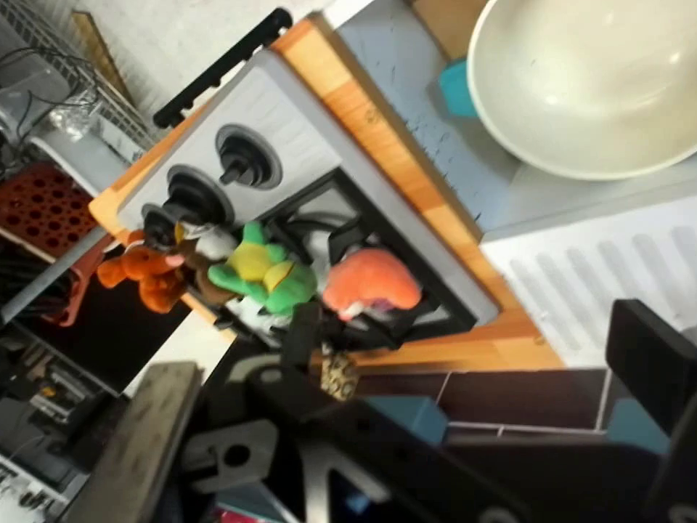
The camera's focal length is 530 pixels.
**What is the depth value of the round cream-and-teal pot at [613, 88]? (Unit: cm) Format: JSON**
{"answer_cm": 29.7}

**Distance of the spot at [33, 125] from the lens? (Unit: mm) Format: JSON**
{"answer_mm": 1176}

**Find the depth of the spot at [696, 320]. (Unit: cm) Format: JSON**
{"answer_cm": 28.3}

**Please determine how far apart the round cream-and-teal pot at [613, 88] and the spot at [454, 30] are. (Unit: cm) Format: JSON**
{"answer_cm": 10.2}

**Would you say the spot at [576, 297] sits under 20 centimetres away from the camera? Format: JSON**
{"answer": false}

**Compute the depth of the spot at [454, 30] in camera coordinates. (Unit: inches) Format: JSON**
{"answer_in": 12.9}

